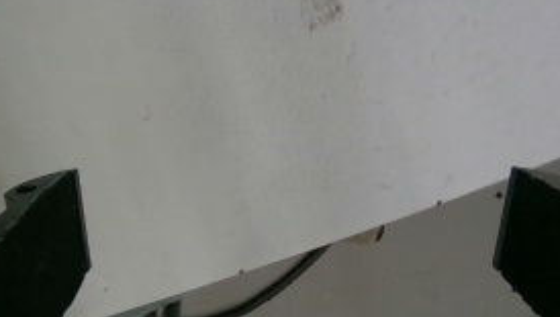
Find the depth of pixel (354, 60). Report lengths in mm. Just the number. 258
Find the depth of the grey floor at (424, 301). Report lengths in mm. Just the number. 975
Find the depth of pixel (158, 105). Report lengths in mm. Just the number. 236
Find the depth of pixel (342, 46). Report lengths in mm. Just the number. 254
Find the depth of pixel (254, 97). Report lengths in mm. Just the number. 247
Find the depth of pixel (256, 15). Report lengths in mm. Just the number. 240
